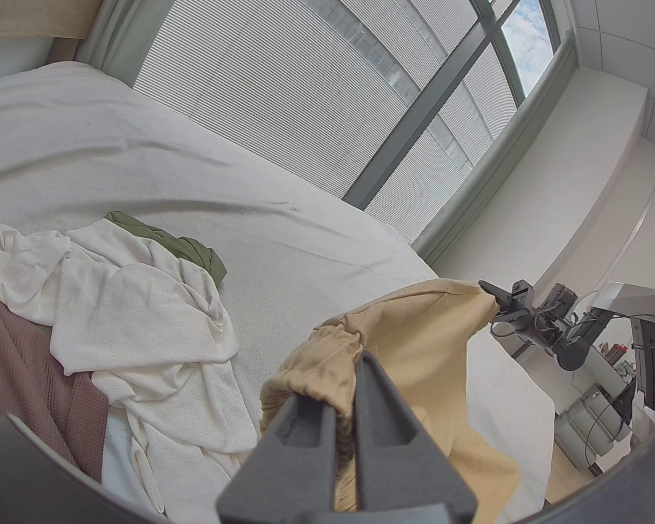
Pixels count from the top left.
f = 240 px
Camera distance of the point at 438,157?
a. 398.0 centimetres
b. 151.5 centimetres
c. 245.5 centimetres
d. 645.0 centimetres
b. 151.5 centimetres

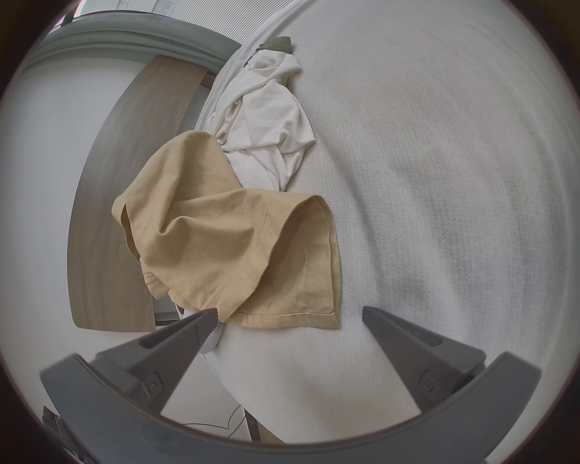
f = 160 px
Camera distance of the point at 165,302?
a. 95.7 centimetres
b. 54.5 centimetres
b. 54.5 centimetres

